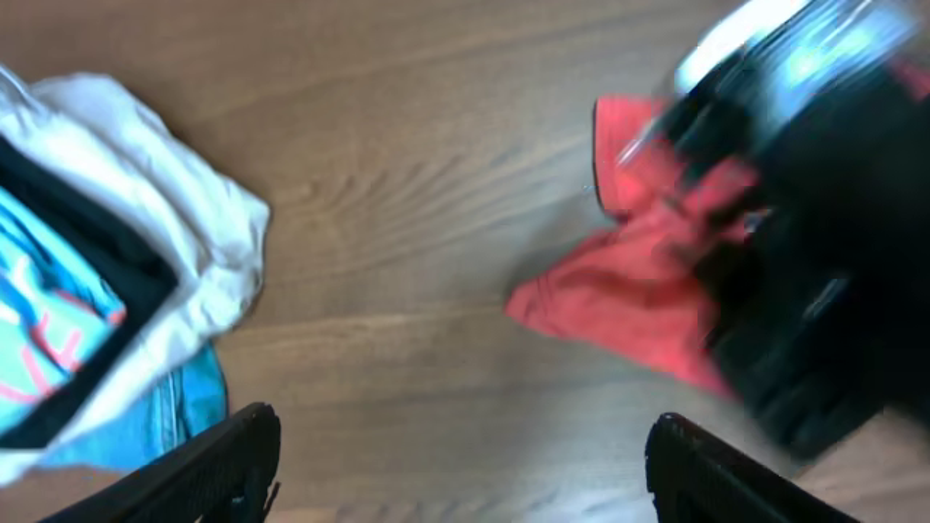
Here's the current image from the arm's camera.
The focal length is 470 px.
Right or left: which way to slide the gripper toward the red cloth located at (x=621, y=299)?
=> Right.
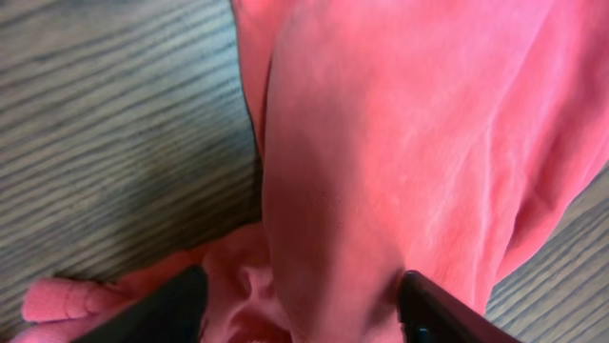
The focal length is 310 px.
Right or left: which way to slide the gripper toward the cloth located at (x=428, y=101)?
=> Right.
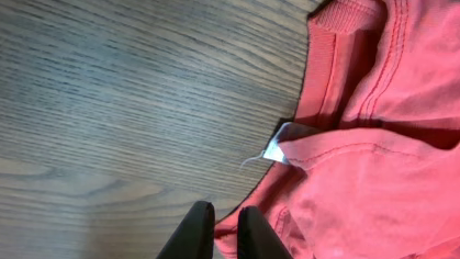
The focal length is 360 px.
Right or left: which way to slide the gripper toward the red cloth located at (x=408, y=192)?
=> Right.
